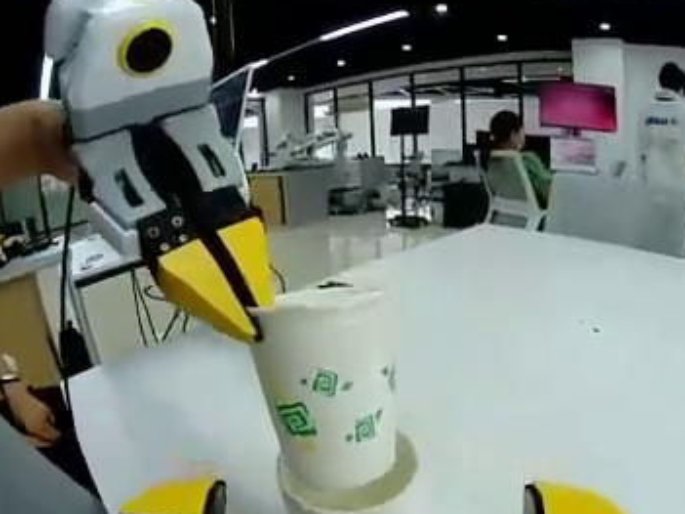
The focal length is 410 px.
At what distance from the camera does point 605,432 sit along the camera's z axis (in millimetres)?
312

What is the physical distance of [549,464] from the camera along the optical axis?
291 millimetres

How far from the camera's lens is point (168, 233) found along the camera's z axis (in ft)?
0.540

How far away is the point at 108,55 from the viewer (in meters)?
0.143

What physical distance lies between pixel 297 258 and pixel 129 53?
3.543 meters

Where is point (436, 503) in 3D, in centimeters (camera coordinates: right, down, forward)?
(7.0, 19.0, 27.1)

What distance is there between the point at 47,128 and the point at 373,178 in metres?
5.351

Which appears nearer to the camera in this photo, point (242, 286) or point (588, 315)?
point (242, 286)

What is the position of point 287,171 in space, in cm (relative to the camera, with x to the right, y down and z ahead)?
(-68.2, -106.6, 500.6)

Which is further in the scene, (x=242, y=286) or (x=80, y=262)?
(x=80, y=262)

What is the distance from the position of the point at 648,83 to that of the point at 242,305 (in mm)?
5426

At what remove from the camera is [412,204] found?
5.248 metres

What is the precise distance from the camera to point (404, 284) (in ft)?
2.536

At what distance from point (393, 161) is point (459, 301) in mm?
5119

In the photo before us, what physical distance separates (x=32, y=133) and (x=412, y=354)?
0.470 meters

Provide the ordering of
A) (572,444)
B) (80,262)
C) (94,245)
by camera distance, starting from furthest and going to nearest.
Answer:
(94,245), (80,262), (572,444)

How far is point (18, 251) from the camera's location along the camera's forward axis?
1558 millimetres

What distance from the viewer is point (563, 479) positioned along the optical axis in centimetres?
27.0

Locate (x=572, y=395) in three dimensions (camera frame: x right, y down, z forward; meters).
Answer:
(0.250, 0.149, 0.379)

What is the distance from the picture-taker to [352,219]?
5.379 metres

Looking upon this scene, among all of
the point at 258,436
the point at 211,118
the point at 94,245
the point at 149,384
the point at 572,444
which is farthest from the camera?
the point at 94,245

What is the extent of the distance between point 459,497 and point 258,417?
0.726 feet

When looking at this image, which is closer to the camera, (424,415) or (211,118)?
(211,118)
